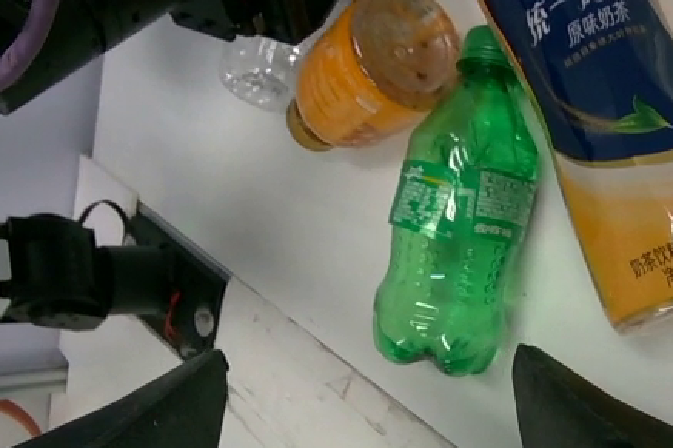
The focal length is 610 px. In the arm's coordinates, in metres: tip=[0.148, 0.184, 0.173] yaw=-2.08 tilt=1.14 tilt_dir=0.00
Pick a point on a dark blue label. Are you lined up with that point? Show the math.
Dark blue label: at (619, 93)
Spot straight below the gripper: (648, 336)
Gap right in the image ≈ 0.021 m (measured parallel to the ground, though from here the point appears left of the landing spot)
Gap up in the image ≈ 0.084 m
Image right, in the arm's axes = (cos(yaw), sin(yaw)) = (cos(-2.08), sin(-2.08)) = (-0.487, -0.873)
Image up, in the arm's axes = (-sin(yaw), cos(yaw)) = (0.873, -0.487)
Move = gap right × image right + gap up × image up = 0.021 × (-0.487, -0.873) + 0.084 × (0.873, -0.487) = (0.063, -0.059) m
Goal = tip + move = (0.148, 0.184) + (0.063, -0.059) = (0.211, 0.125) m
Length of the move = √(0.063² + (-0.059)²) = 0.086 m
Lined up (within 0.02 m)? 0.086 ≥ 0.02, so no
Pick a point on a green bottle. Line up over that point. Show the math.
Green bottle: at (465, 196)
Spot straight below the gripper: (648, 336)
Gap right in the image ≈ -0.052 m
Gap up in the image ≈ 0.059 m
Image right, in the arm's axes = (cos(yaw), sin(yaw)) = (cos(-2.08), sin(-2.08)) = (-0.487, -0.873)
Image up, in the arm's axes = (-sin(yaw), cos(yaw)) = (0.873, -0.487)
Move = gap right × image right + gap up × image up = -0.052 × (-0.487, -0.873) + 0.059 × (0.873, -0.487) = (0.077, 0.017) m
Goal = tip + move = (0.148, 0.184) + (0.077, 0.017) = (0.225, 0.201) m
Length of the move = √(0.077² + 0.017²) = 0.079 m
Already lined up (within 0.02 m)? 0.079 ≥ 0.02, so no
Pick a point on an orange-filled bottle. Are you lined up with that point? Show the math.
Orange-filled bottle: at (379, 70)
Spot straight below the gripper: (648, 336)
Gap right in the image ≈ -0.089 m
Gap up in the image ≈ 0.122 m
Image right, in the arm's axes = (cos(yaw), sin(yaw)) = (cos(-2.08), sin(-2.08)) = (-0.487, -0.873)
Image up, in the arm's axes = (-sin(yaw), cos(yaw)) = (0.873, -0.487)
Move = gap right × image right + gap up × image up = -0.089 × (-0.487, -0.873) + 0.122 × (0.873, -0.487) = (0.150, 0.018) m
Goal = tip + move = (0.148, 0.184) + (0.150, 0.018) = (0.298, 0.202) m
Length of the move = √(0.150² + 0.018²) = 0.151 m
Lined up (within 0.02 m)? 0.151 ≥ 0.02, so no
